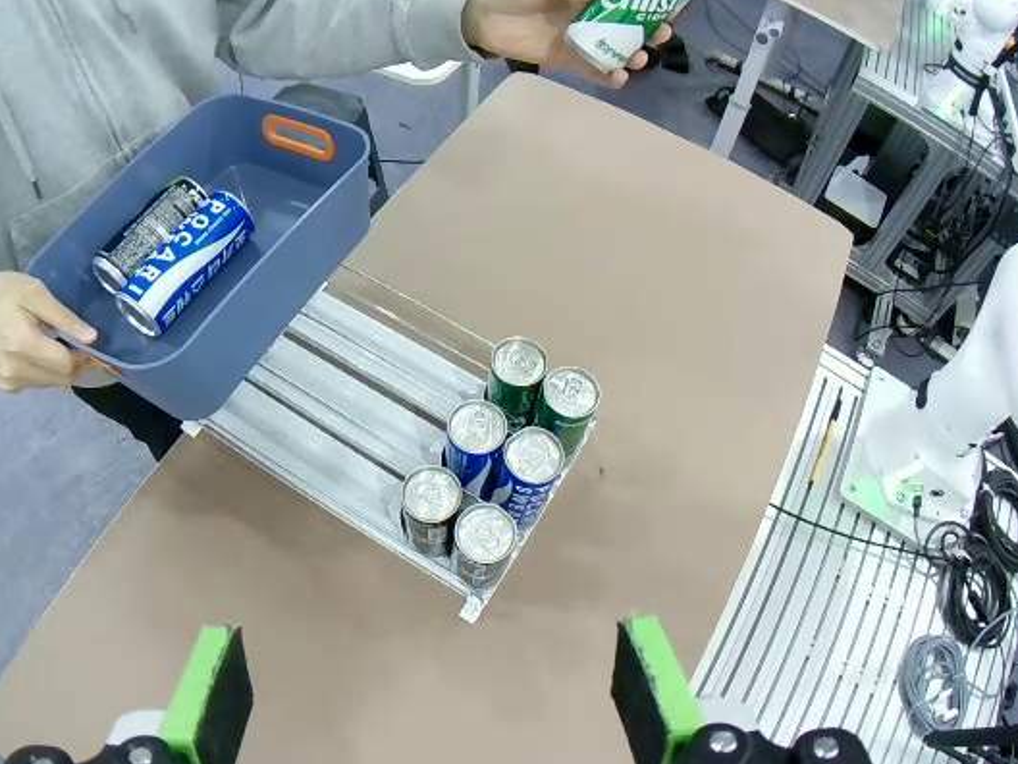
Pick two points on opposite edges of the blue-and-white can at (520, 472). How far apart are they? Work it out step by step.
True size ≈ 4.7 cm
Endpoints: (502, 463), (552, 488)
Size in the image = √((552 − 502)² + (488 − 463)²) = 56 px
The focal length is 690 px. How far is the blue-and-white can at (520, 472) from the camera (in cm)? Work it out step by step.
Depth = focal length × true size / size in the image = 690 × 4.7 / 56 = 57.9 cm
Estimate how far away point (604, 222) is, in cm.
88.1
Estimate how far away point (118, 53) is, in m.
0.510
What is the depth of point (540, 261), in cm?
85.1
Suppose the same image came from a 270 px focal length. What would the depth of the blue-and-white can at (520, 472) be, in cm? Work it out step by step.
Depth = focal length × true size / size in the image = 270 × 4.7 / 56 = 22.7 cm
